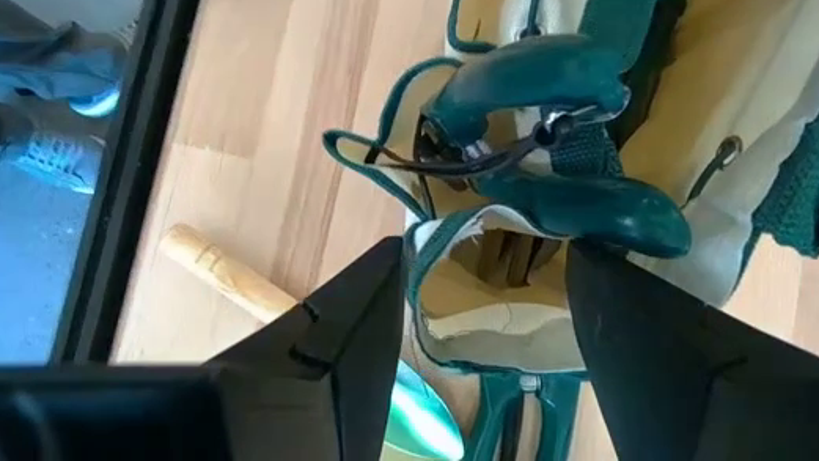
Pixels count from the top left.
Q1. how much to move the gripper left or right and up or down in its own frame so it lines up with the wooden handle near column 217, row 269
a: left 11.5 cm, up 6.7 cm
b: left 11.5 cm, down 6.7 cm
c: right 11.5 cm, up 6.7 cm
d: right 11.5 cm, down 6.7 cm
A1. b

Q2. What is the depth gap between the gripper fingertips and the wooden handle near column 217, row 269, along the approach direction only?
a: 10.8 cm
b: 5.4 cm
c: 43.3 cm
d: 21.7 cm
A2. a

